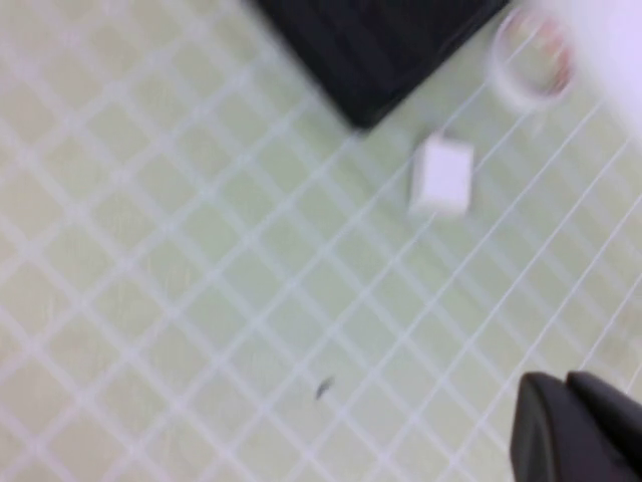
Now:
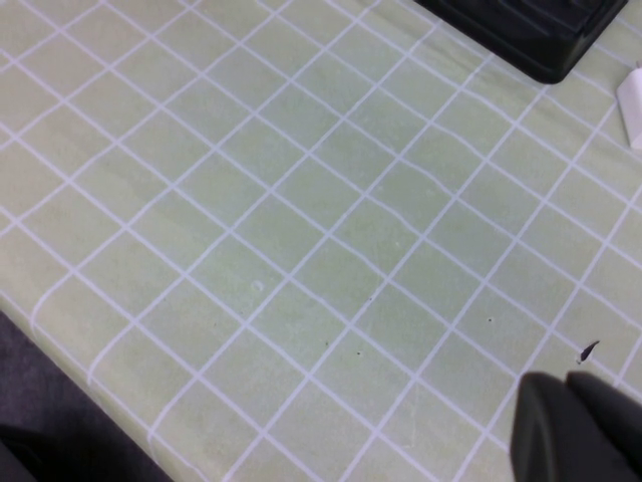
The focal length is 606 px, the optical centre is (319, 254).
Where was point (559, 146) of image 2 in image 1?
[349, 197]
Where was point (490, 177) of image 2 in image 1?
[281, 221]
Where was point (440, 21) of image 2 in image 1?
[272, 49]
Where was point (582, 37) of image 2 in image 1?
[390, 102]
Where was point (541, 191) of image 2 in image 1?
[322, 239]
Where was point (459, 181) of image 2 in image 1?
[253, 222]
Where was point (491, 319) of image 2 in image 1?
[250, 354]
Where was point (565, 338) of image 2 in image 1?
[308, 374]
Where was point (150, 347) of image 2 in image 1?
out of view
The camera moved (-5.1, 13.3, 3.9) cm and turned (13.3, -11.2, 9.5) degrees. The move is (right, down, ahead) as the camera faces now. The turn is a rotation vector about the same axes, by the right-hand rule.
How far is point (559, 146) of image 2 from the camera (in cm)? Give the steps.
In image 1: (349, 197)
Lens distortion: small
Without the rotation = (349, 197) rotated by (-13.3, 11.2, -9.5) degrees = (472, 324)
Shift in y = 324 − 146 = 178 px
Pixels from centre = 324 − 254 = 70 px
Depth = (focal length × move down − pixels from centre × move ahead) / shift = (606 × 13.3 − 70 × 3.9) / 178 = (8059.8 − 273) / 178 = 7786.8 / 178 = 43.7 cm
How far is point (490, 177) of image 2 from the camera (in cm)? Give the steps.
In image 1: (281, 221)
Lens distortion: small
Without the rotation = (281, 221) rotated by (-13.3, 11.2, -9.5) degrees = (407, 360)
Shift in y = 360 − 177 = 183 px
Pixels from centre = 360 − 254 = 106 px
Depth = (focal length × move down − pixels from centre × move ahead) / shift = (606 × 13.3 − 106 × 3.9) / 183 = (8059.8 − 413.4) / 183 = 7646.4 / 183 = 41.8 cm
